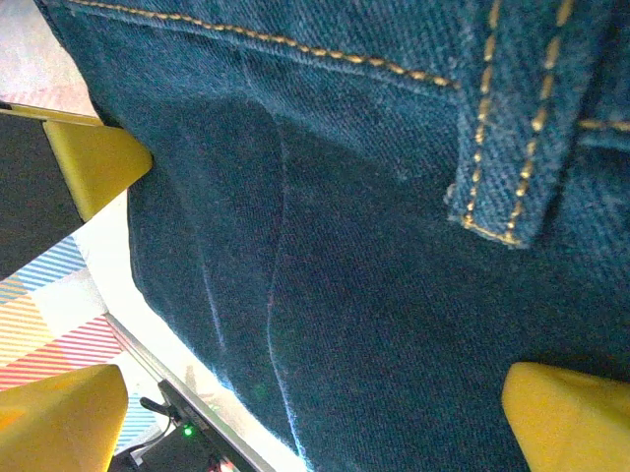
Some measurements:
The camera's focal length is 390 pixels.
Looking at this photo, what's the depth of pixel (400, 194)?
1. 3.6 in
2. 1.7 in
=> 1. 3.6 in
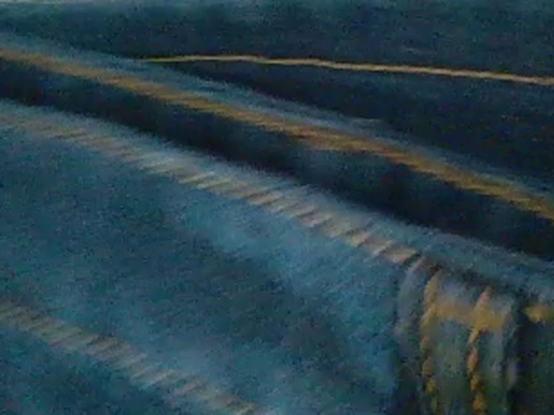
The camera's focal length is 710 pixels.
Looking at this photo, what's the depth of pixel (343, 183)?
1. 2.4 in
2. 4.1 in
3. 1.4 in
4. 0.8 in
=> 2. 4.1 in
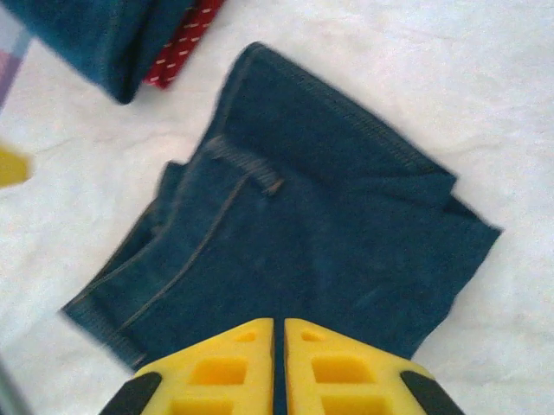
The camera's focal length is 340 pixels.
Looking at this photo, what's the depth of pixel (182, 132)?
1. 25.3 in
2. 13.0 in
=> 2. 13.0 in
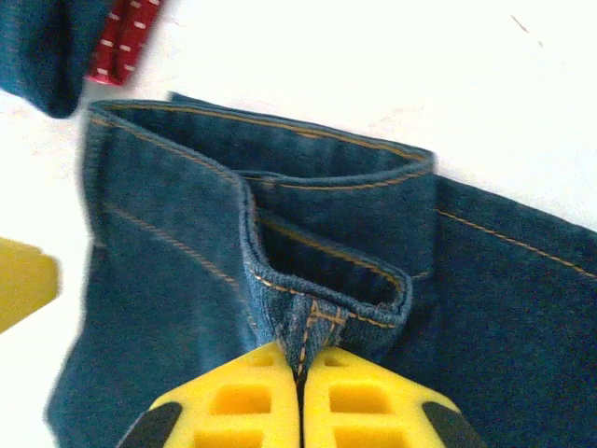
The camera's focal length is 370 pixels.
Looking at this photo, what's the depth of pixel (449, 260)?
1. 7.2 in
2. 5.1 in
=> 2. 5.1 in
